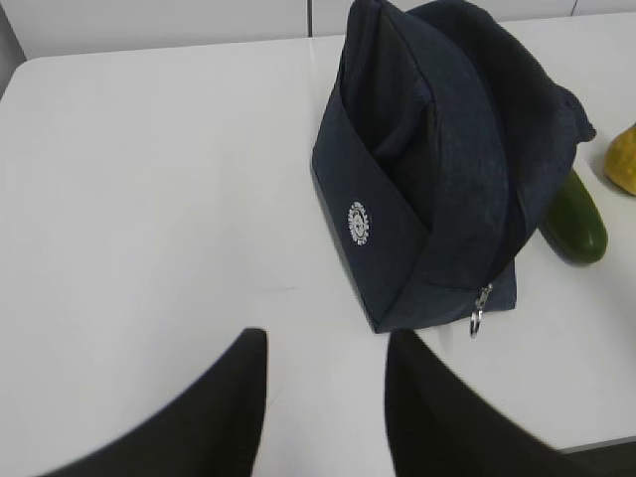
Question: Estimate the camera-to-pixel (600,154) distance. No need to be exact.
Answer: It's roughly 52 centimeters from the lens.

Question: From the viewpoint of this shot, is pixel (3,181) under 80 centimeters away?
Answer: yes

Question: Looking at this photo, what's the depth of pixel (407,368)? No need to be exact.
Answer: 10 centimeters, roughly.

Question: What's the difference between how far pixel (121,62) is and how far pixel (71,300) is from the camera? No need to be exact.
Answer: About 24 centimeters further away.

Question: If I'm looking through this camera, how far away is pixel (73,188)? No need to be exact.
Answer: I'd estimate 49 centimeters.

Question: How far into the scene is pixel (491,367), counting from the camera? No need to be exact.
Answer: Somewhere near 36 centimeters.

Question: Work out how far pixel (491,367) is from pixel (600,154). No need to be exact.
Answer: Roughly 29 centimeters in a straight line.

